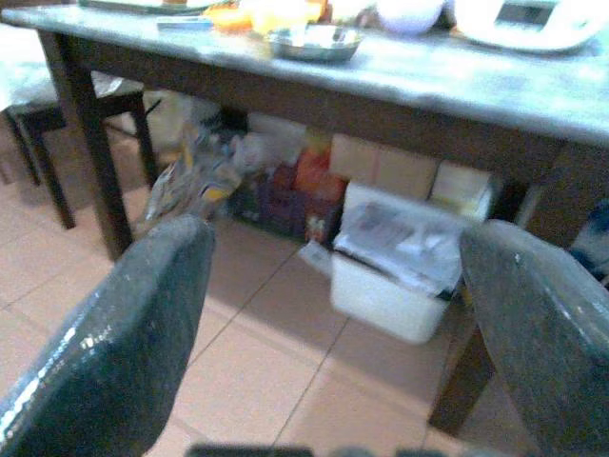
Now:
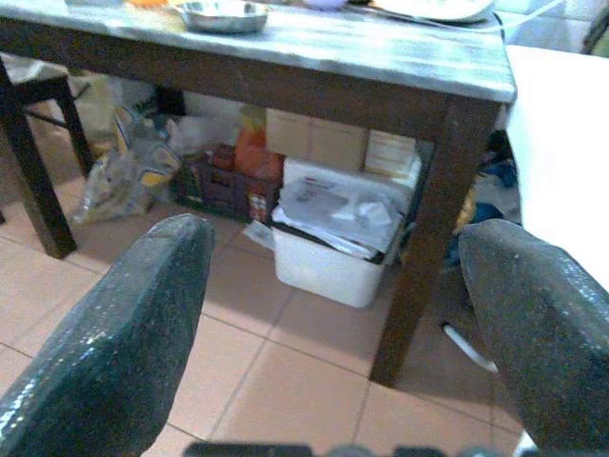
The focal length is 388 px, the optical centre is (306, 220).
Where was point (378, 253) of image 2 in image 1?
[445, 290]
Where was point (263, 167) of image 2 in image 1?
[324, 189]
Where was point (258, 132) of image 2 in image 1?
[322, 154]
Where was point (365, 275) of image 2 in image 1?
[428, 312]
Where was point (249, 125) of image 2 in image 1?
[313, 146]
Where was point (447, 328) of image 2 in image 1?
hidden
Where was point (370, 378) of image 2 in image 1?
[429, 422]
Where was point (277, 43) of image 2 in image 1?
[367, 74]
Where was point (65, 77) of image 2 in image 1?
[140, 93]
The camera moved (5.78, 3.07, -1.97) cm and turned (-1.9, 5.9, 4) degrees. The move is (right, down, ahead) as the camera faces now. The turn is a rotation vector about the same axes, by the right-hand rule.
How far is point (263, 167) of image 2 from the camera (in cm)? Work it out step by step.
Match in image 1: (324, 189)
Lens distortion: small
With the camera's turn undone = (324, 189) rotated by (1.9, -5.9, -4) degrees = (281, 176)
Parallax in x = 281 - 263 = 18 px
Pixels from centre = 281 - 306 = -25 px
Depth = (focal length * move right - pixels from centre * move ahead) / parallax = (388 * 5.78 - (-25) * (-1.97)) / 18 = (2242.64 - 49.25) / 18 = 2193.39 / 18 = 121.9 cm
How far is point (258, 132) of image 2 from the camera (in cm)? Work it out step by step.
Match in image 1: (322, 154)
Lens distortion: small
With the camera's turn undone = (322, 154) rotated by (1.9, -5.9, -4) degrees = (277, 141)
Parallax in x = 277 - 258 = 19 px
Pixels from centre = 277 - 306 = -29 px
Depth = (focal length * move right - pixels from centre * move ahead) / parallax = (388 * 5.78 - (-29) * (-1.97)) / 19 = (2242.64 - 57.13) / 19 = 2185.51 / 19 = 115.0 cm
